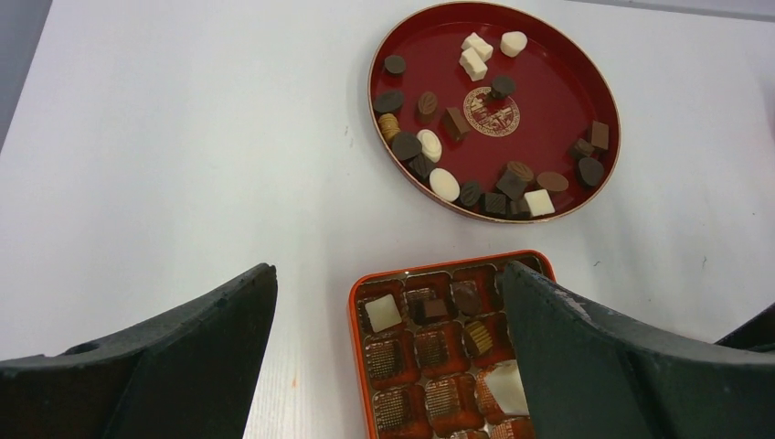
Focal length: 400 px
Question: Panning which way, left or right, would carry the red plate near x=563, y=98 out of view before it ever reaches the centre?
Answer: Left.

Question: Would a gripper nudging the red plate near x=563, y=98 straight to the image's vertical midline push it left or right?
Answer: Left.

